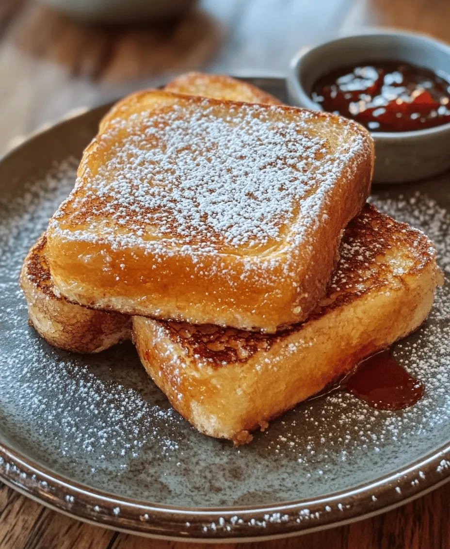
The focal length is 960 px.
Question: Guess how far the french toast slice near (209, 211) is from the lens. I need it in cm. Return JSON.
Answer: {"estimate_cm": 30.8}

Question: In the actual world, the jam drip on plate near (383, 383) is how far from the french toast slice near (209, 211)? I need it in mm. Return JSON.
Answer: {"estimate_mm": 79}

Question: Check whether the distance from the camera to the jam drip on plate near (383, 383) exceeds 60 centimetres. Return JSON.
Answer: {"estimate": false}

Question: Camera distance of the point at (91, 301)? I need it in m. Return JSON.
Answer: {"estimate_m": 0.303}

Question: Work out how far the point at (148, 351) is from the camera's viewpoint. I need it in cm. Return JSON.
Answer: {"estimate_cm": 31.2}

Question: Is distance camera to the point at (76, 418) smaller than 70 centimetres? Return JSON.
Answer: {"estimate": true}

